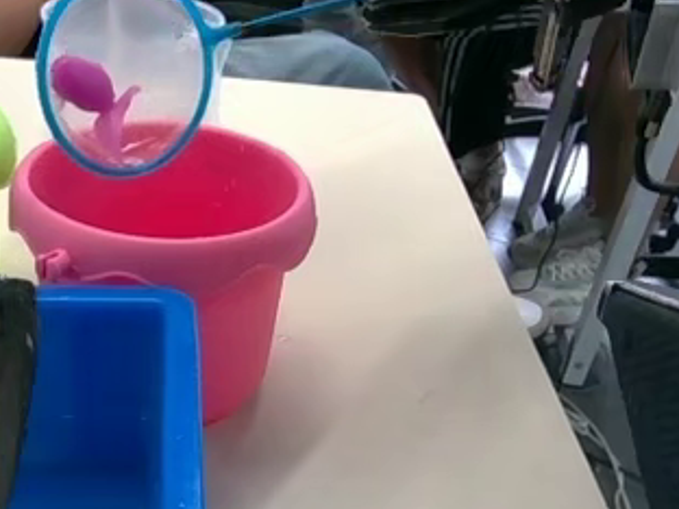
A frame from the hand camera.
Can you tell how far the pink fish @ (x=88, y=88) is from the camera? (Unit: millimetres) Answer in JSON. Answer: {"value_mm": 307}
How far does the camera sit from pixel (x=66, y=277)? (Unit: millimetres) Answer in JSON. Answer: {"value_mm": 268}
What's the depth to pixel (x=436, y=231)? (Unit: millimetres) Answer in JSON. Answer: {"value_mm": 456}
Find the distance between pixel (x=131, y=133) and the camera. (Unit: millimetres) Answer in JSON. Answer: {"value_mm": 316}
What depth would a depth sensor at the camera report for pixel (x=649, y=388)? (Unit: millimetres) Answer in JSON. Answer: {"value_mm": 90}
